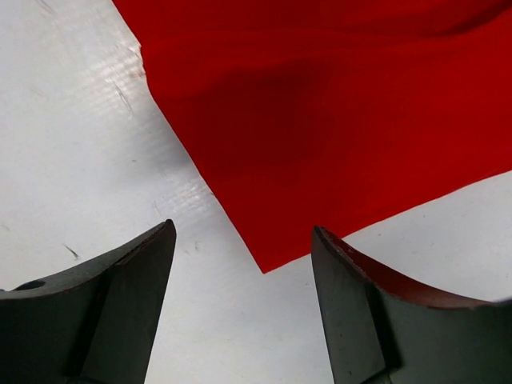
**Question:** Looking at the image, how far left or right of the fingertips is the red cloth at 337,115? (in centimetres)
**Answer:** 5.3 cm to the right

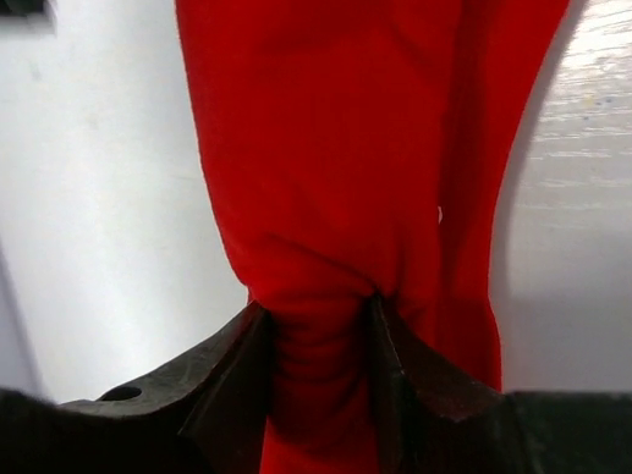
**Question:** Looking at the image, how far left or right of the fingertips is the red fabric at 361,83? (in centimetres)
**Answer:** 1.0 cm to the right

